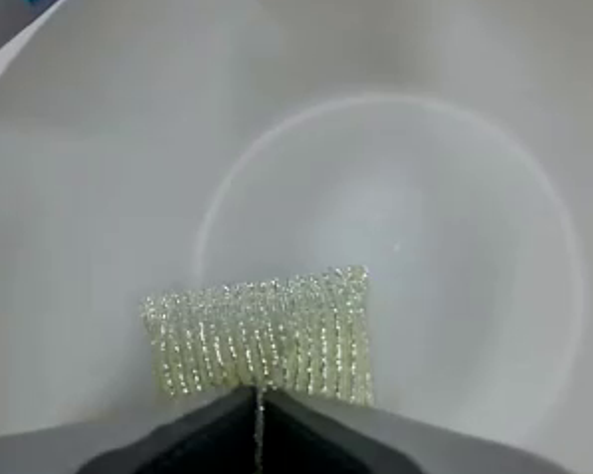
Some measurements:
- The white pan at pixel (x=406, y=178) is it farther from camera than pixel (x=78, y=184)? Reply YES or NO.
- YES
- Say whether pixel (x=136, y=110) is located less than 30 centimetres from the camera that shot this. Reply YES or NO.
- YES
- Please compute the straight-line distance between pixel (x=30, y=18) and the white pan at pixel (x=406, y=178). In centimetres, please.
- About 50 centimetres
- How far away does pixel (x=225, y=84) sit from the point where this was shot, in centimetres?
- About 14 centimetres
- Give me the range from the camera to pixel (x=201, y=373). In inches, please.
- About 5 inches
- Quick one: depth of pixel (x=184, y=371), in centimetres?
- About 12 centimetres
